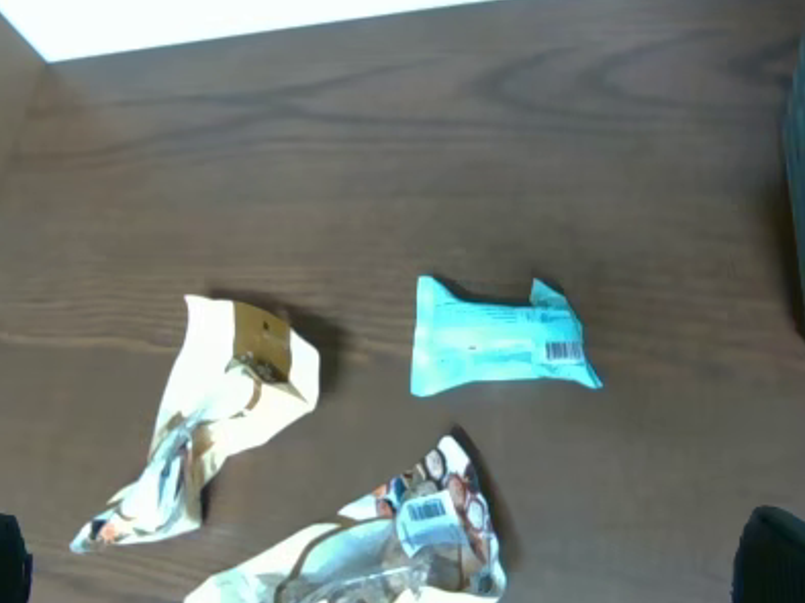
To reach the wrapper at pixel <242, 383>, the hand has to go left.
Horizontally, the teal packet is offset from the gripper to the right.
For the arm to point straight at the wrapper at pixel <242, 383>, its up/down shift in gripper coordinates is 17.8 centimeters down.
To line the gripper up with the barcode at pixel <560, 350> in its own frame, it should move 14.2 centimeters right and 13.3 centimeters down.
